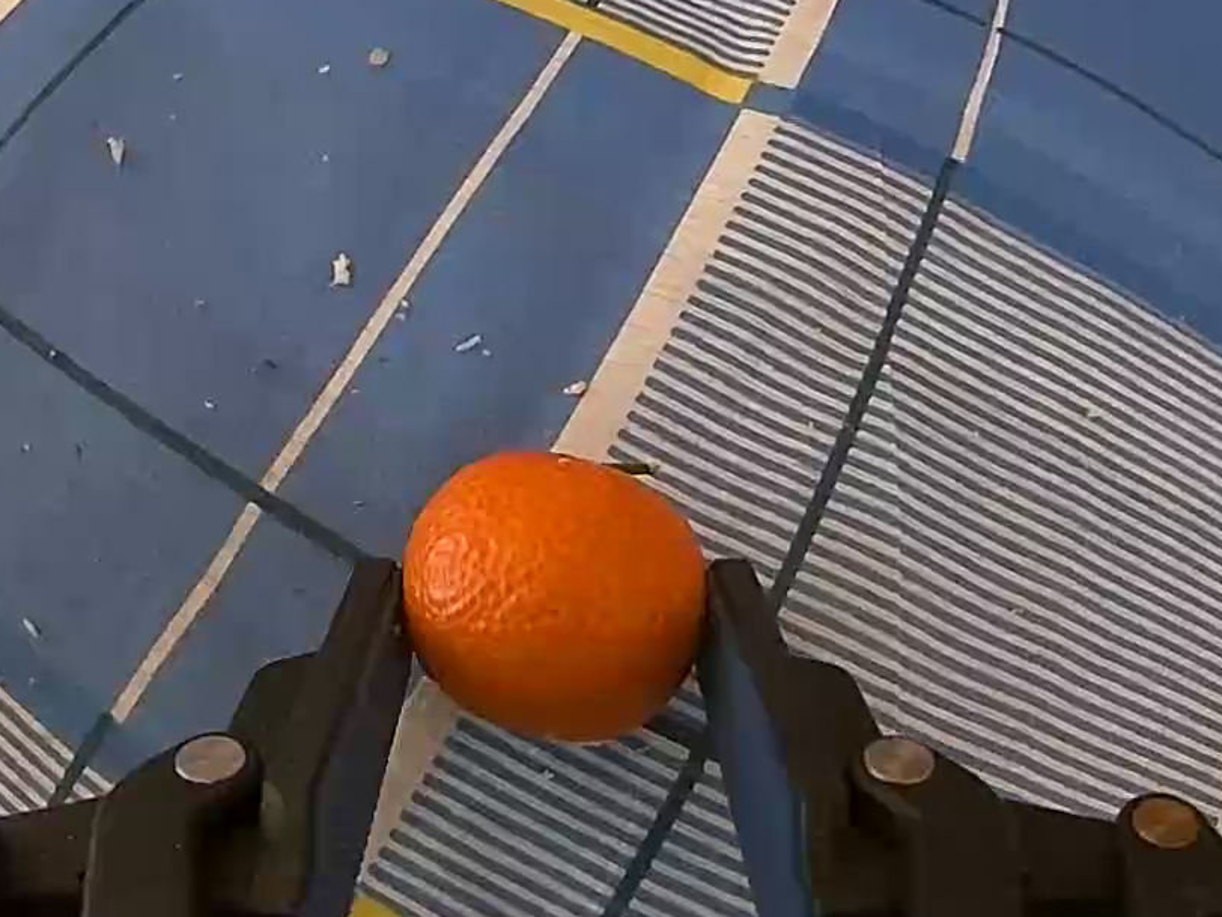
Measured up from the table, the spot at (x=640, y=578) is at 1.2 in.
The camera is 5.4 in above the table.
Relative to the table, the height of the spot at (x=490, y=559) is 1.3 in.
